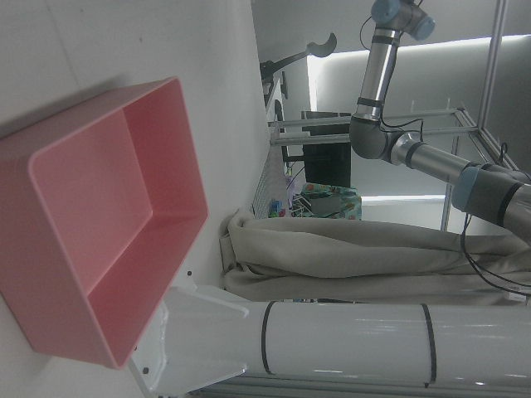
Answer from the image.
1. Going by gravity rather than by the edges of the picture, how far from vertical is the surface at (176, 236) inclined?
1 deg
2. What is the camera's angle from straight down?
79 deg
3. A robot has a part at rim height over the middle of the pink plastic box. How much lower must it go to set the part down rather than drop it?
9.9 cm
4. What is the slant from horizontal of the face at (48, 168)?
1 deg
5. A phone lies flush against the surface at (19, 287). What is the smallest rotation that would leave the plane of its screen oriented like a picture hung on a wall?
4 deg
